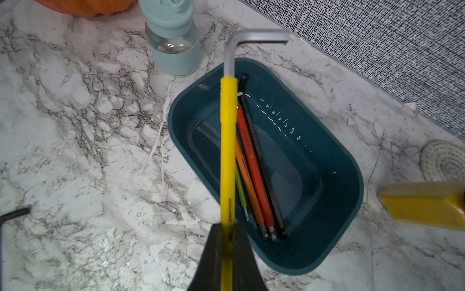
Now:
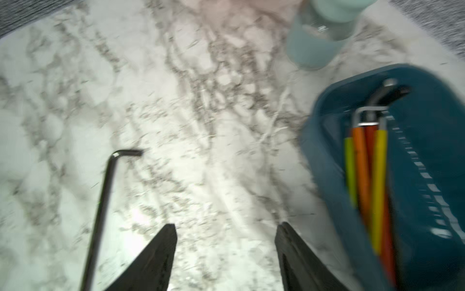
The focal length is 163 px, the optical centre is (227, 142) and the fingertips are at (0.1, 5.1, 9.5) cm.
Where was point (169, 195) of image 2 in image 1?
[70, 238]
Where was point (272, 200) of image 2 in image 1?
[171, 202]
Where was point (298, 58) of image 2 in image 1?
[167, 71]
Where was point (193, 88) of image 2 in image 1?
[74, 126]
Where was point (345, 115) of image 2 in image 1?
[217, 107]
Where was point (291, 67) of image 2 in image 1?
[168, 78]
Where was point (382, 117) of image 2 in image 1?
[242, 99]
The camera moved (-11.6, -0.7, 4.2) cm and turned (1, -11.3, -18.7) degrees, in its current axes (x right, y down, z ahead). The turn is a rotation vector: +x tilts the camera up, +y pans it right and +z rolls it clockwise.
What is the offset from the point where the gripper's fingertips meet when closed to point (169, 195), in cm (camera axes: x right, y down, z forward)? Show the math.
Match in image 1: (70, 238)
Lens distortion: small
Corrected for the turn = (70, 238) rotated by (-1, 11.3, 18.7) degrees = (103, 184)
Disparity in x = 103 - 169 = -66 px
Pixels from centre = 103 - 227 = -124 px
Depth = (focal length * move right - pixels from centre * move ahead) / disparity = (163 * (-11.6) - (-124) * 4.2) / (-66) = (-1890.8 - (-520.8)) / (-66) = -1370 / (-66) = 20.8 cm
Right of the camera ~ -7.4 cm
Down from the camera ~ 6.3 cm
Offset = (right, down, depth) - fingertips = (-7.4, 6.3, 20.8) - (0.1, 5.1, 9.5) = (-7.5, 1.2, 11.3) cm
Between the fingers? no
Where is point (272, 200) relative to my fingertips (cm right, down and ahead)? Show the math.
Match in image 1: (171, 202)
Lens distortion: small
Corrected for the turn = (171, 202) rotated by (-1, 11.3, 18.7) degrees = (189, 187)
Disparity in x = 189 - 272 = -83 px
Pixels from centre = 189 - 227 = -38 px
Depth = (focal length * move right - pixels from centre * move ahead) / disparity = (163 * (-11.6) - (-38) * 4.2) / (-83) = (-1890.8 - (-159.6)) / (-83) = -1731.2 / (-83) = 20.9 cm
Right of the camera ~ 5.7 cm
Down from the camera ~ 6.9 cm
Offset = (right, down, depth) - fingertips = (5.7, 6.9, 20.9) - (0.1, 5.1, 9.5) = (5.6, 1.8, 11.4) cm
Between the fingers? no
